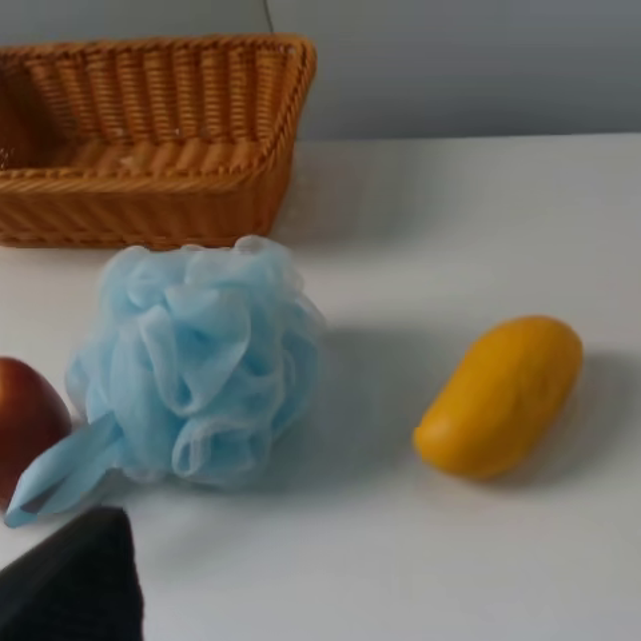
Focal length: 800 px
If you want to line up with the puff, is it a left or a right move?
left
How far forward of the tool tip is the puff, along the tool axis? Roughly is fine.
11in
